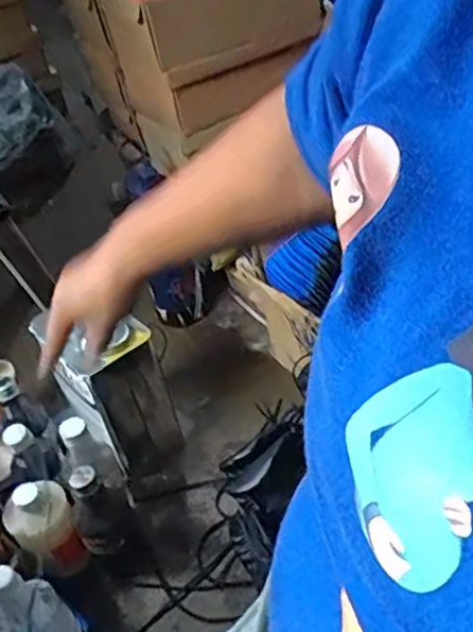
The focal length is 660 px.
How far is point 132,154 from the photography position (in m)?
1.118

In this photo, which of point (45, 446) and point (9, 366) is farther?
point (9, 366)

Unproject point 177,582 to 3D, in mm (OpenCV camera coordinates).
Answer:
(-73, 339, 841)

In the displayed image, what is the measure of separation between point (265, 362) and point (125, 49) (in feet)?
1.857

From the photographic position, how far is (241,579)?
0.840m

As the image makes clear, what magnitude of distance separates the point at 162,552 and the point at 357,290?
29.61 inches

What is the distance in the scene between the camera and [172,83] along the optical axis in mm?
1018

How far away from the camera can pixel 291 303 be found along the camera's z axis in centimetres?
85.9

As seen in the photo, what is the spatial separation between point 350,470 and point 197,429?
0.852 m

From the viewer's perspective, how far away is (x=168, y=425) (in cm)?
101.2

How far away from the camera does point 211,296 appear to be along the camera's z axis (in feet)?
3.964

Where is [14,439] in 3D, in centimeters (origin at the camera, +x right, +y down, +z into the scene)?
(-27.0, 15.1, 83.3)

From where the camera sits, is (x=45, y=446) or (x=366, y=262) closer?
(x=366, y=262)

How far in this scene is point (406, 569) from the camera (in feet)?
0.538

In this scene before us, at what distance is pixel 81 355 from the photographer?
83.2 cm

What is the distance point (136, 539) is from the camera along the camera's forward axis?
2.882ft

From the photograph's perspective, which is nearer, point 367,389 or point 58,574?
point 367,389

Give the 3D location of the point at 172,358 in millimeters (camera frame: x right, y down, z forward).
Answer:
(-112, 76, 1187)

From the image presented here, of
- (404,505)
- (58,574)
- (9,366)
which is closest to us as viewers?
(404,505)

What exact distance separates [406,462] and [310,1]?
3.725 ft

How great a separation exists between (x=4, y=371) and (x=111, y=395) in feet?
0.601

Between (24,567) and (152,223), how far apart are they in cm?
50.3

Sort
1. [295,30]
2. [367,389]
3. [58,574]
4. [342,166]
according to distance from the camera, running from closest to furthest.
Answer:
[367,389] < [342,166] < [58,574] < [295,30]
